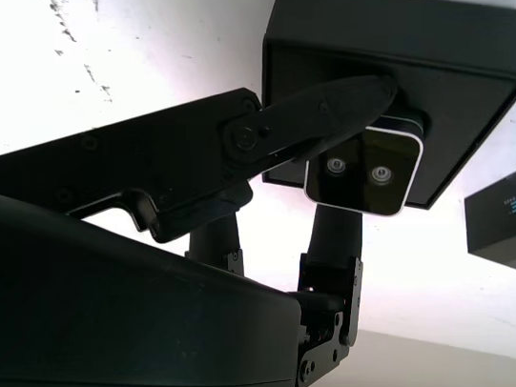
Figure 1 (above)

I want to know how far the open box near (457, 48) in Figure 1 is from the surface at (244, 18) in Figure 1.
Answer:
8.5 cm
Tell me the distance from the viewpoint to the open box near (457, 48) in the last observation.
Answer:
Maybe 12.1 cm.
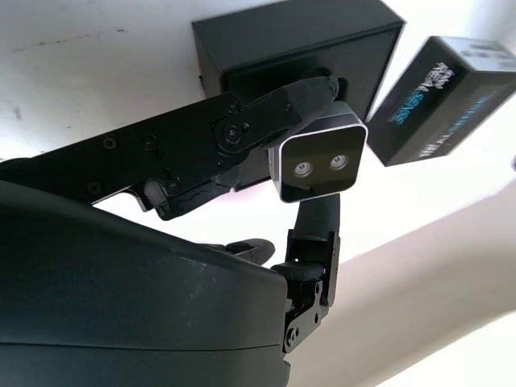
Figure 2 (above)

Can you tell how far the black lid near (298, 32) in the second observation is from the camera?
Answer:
The camera is 13.2 cm from the black lid near (298, 32) in the second observation.
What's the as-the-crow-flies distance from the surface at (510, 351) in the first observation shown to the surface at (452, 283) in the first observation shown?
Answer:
It comes to 38.3 cm.
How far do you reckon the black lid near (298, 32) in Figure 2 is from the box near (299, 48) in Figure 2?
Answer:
Approximately 1.0 cm.
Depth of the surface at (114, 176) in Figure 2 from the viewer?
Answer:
7.5 cm or so.
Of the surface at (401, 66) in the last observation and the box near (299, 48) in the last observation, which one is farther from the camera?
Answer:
Farther: the surface at (401, 66) in the last observation
